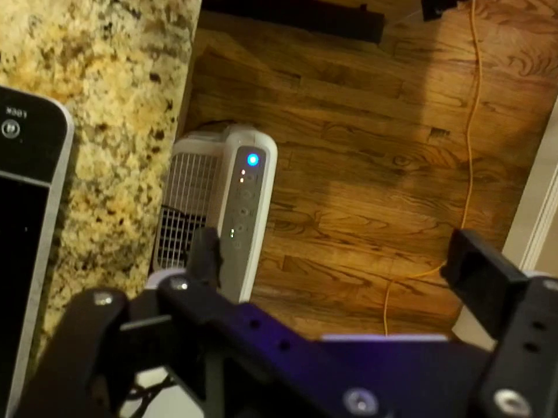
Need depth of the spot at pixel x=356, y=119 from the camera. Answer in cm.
The camera is 149.8 centimeters from the spot at pixel x=356, y=119.
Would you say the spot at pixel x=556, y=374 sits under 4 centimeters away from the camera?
no
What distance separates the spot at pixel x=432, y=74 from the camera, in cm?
Looks like 150.5 centimeters.
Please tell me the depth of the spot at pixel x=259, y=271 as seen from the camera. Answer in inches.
61.7 inches or so.
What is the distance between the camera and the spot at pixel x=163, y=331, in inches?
About 4.4 inches from the camera.
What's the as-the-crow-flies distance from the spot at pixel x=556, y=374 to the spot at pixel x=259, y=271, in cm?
They're about 150.6 centimeters apart.
